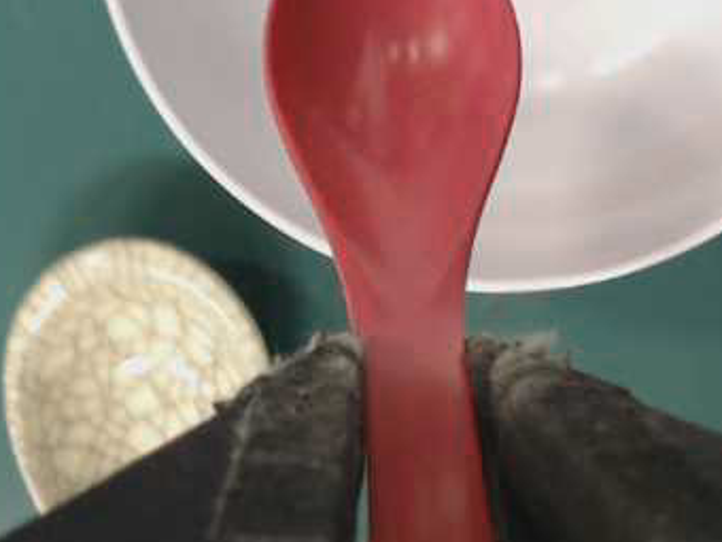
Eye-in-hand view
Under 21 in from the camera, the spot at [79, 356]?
Yes
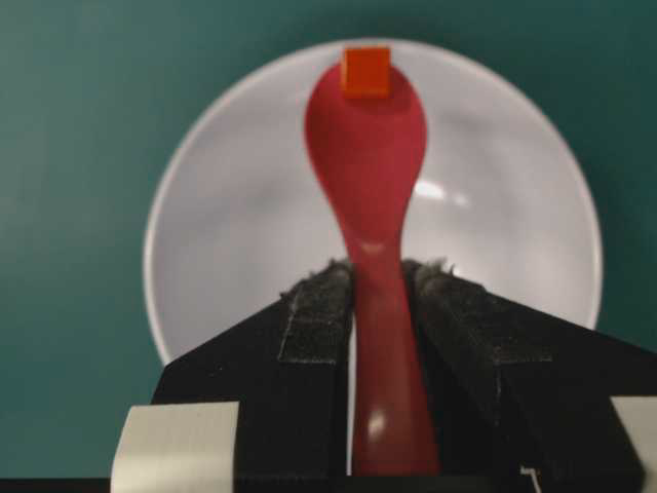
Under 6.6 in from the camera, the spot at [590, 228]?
No
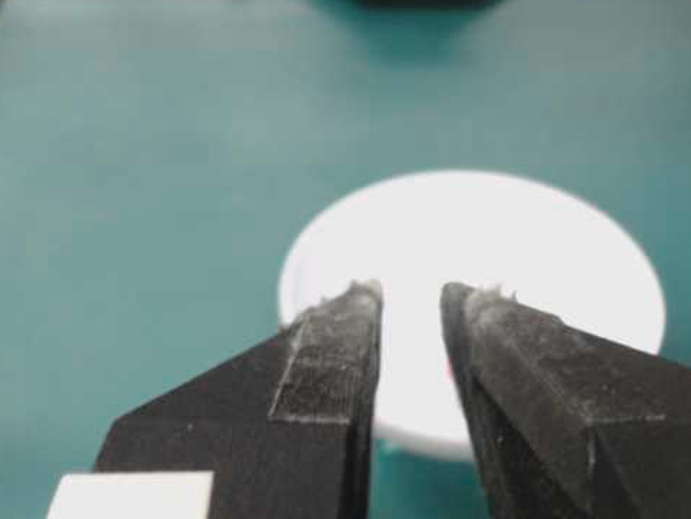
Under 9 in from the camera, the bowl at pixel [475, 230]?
No
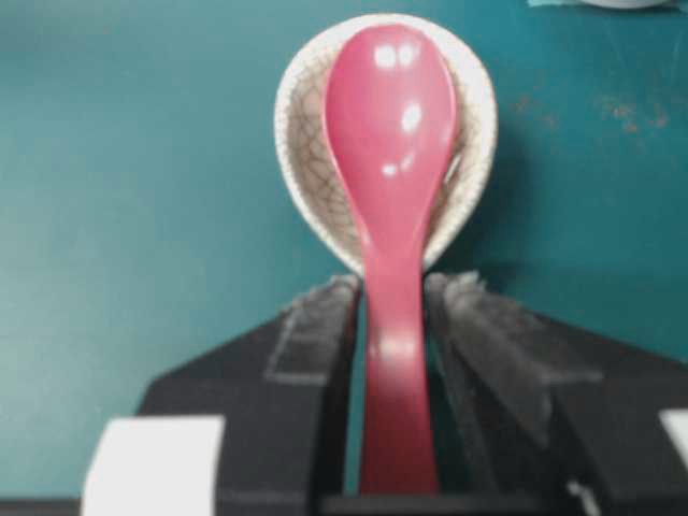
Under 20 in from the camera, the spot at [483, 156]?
Yes
